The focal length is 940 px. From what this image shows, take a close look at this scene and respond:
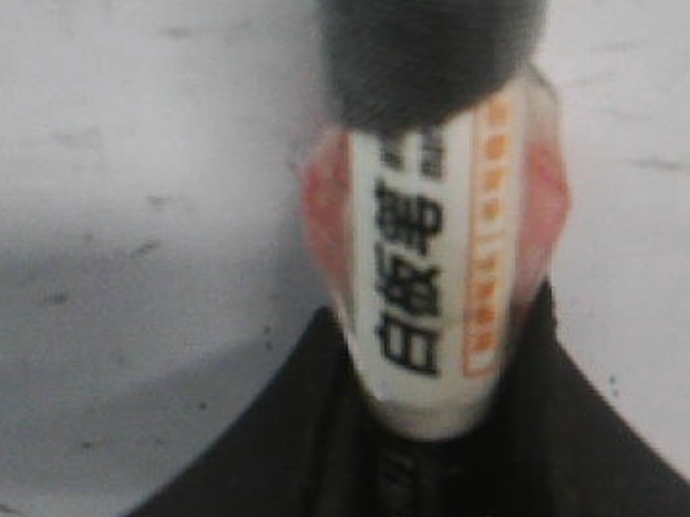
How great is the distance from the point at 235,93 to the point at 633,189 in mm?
49

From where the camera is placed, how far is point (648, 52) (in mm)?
102

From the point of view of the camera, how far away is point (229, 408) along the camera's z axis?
0.139m

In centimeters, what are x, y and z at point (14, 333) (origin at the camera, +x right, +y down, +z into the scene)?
(-4.5, 1.0, 13.5)

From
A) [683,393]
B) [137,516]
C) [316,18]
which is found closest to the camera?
[137,516]

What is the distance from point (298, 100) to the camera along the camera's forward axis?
111mm

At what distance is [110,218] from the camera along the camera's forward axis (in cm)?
12.3

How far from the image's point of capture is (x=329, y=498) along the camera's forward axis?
0.086 meters

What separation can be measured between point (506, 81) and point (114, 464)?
0.310ft

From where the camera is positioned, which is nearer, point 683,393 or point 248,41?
point 248,41

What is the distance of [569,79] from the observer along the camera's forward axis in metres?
0.105

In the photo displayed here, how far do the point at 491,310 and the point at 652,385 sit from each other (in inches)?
1.91

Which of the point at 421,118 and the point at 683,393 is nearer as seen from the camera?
the point at 421,118

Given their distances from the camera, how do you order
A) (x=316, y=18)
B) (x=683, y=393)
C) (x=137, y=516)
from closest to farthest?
(x=137, y=516), (x=316, y=18), (x=683, y=393)

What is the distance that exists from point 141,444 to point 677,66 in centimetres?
9.3

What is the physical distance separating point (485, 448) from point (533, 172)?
32 mm

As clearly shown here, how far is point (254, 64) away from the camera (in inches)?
4.28

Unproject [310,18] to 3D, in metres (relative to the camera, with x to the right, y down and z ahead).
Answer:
(-0.004, -0.027, 0.105)

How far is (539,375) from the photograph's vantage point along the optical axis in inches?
3.85

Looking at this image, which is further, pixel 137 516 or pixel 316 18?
pixel 316 18

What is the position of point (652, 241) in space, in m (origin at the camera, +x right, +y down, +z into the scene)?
(0.039, -0.002, 0.117)

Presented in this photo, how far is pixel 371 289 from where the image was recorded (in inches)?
3.65

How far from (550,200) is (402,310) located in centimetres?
2.2
